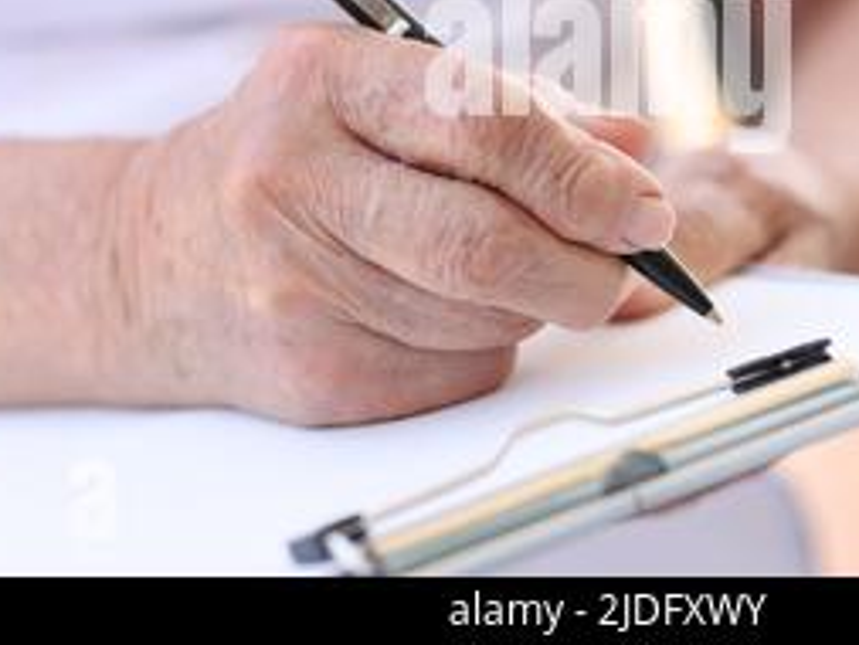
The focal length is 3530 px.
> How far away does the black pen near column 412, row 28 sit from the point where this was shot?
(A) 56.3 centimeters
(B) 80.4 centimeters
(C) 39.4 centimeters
(B)
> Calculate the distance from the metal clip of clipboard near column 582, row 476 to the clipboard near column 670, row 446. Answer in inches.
0.9 inches.
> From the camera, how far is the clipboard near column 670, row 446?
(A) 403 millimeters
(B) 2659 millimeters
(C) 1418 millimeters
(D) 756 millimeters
(D)
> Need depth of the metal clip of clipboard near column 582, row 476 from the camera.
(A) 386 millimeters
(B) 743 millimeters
(B)
